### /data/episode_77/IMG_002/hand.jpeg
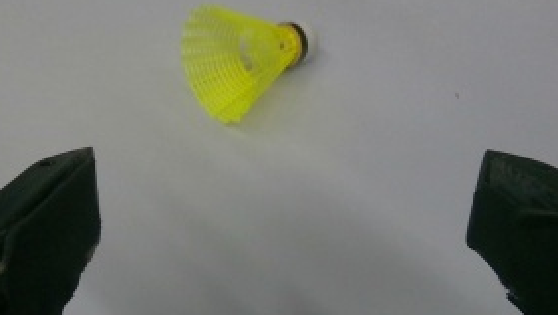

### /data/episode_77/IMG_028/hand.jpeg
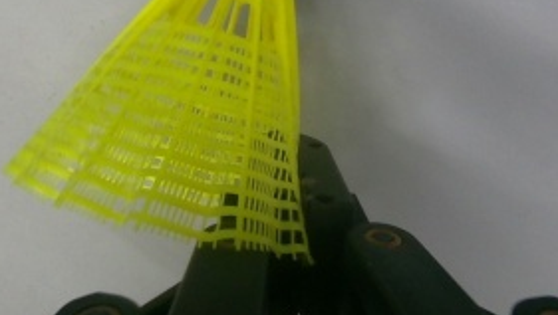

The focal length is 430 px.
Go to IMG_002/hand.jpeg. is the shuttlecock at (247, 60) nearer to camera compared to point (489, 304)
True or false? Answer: False
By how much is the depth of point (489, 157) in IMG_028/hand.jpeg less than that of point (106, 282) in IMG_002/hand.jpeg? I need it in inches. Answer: 3.0
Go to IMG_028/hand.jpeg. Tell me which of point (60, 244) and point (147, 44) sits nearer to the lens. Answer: point (147, 44)
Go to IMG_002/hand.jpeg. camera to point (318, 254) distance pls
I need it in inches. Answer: 8.5
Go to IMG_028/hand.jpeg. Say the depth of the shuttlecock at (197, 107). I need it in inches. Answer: 2.7
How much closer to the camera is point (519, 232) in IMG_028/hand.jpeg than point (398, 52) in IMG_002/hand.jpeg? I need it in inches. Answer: 6.6
